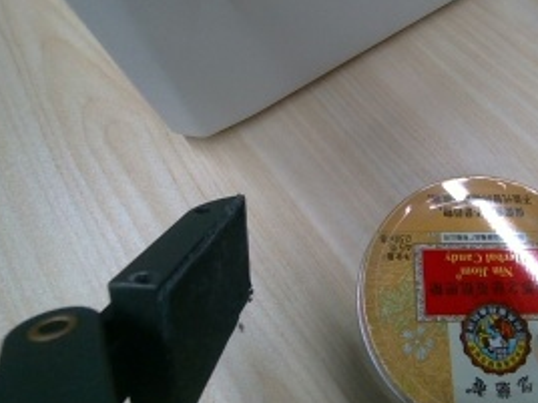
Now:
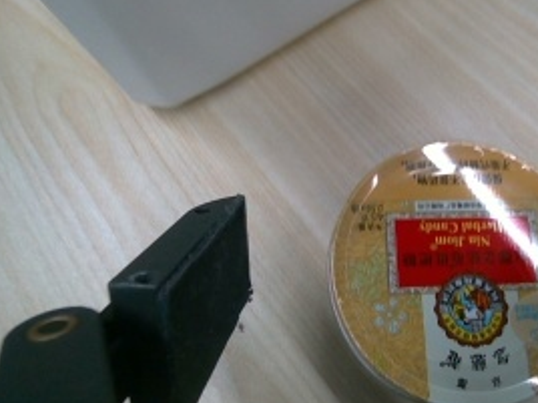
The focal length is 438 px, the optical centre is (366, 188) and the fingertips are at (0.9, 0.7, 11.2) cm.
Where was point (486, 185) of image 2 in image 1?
[509, 218]
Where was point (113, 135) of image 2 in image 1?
[154, 165]
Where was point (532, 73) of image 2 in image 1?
out of view
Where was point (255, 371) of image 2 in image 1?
[285, 394]
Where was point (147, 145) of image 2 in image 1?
[185, 174]
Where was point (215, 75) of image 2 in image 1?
[249, 108]
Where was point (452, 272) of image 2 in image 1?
[476, 301]
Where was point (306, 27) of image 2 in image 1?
[334, 63]
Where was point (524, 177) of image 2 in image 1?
out of view
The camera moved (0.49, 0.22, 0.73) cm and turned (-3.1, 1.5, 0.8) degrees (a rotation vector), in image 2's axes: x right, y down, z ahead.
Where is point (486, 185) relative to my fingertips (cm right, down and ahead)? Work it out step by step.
Match in image 1: (509, 218)
Lens distortion: small
Corrected for the turn = (509, 218) rotated by (3.1, -1.5, -0.8) degrees = (496, 192)
Parallax in x = 496 - 486 = 10 px
Pixels from centre = 496 - 366 = 130 px
Depth = (focal length × move right - pixels from centre × move ahead) / parallax = (438 × 0.49 - 130 × 0.73) / 10 = (214.62 - 94.9) / 10 = 119.72 / 10 = 12.0 cm
Right of the camera = (x - centre x) × depth / focal length = (486 - 366) × 12.0 / 438 = 3.3 cm
Down from the camera = (y - centre y) × depth / focal length = (185 - 188) × 12.0 / 438 = -0.1 cm
From the fingertips = (right, down, depth) - fingertips = (3.3, -0.1, 12.0) - (0.9, 0.7, 11.2) = (2.4, -0.8, 0.8) cm
Would the fingertips close on that exact spot? maybe
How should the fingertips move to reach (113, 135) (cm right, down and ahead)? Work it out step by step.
Match in image 1: (154, 165)
Lens distortion: small
Corrected for the turn = (154, 165) rotated by (3.1, -1.5, -0.8) degrees = (138, 144)
Parallax in x = 138 - 113 = 25 px
Pixels from centre = 138 - 366 = -228 px
Depth = (focal length × move right - pixels from centre × move ahead) / parallax = (438 × 0.49 - (-228) × 0.73) / 25 = (214.62 - (-166.44)) / 25 = 381.06 / 25 = 15.2 cm
Right of the camera = (x - centre x) × depth / focal length = (113 - 366) × 15.2 / 438 = -8.8 cm
Down from the camera = (y - centre y) × depth / focal length = (135 - 188) × 15.2 / 438 = -1.8 cm
From the fingertips = (right, down, depth) - fingertips = (-8.8, -1.8, 15.2) - (0.9, 0.7, 11.2) = (-9.7, -2.5, 4.0) cm
Would the fingertips close on that exact spot? no
